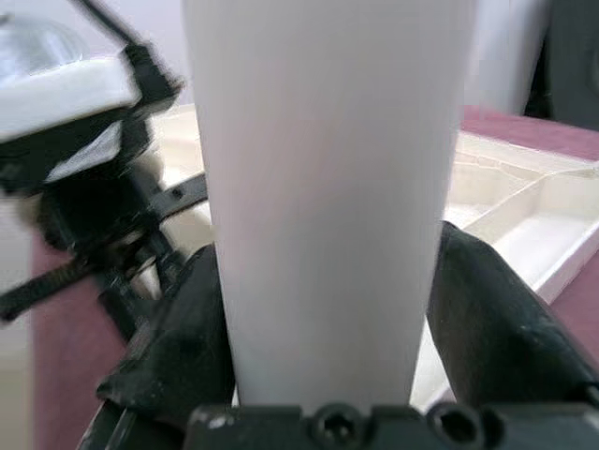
| depth reading for the spot at x=422, y=217 (metres) | 0.058 |
| the spot at x=394, y=324 depth (metres) | 0.062 |
| dist the spot at x=99, y=371 to the spot at x=108, y=70 (metres) | 0.205 |
| the spot at x=456, y=242 distance to camera (metres) | 0.075 |
| the spot at x=99, y=371 z-depth (metres) | 0.233 |
